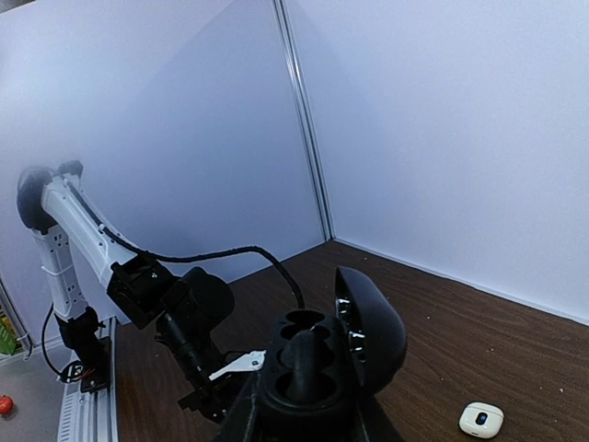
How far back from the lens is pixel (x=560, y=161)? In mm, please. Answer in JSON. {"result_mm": 371}
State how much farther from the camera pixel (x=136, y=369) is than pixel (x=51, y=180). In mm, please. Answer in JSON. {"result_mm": 173}
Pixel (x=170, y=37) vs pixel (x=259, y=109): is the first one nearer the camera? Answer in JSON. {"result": true}
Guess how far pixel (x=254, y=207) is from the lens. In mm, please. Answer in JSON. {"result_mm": 920}
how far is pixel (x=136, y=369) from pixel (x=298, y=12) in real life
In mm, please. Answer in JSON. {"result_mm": 1029}
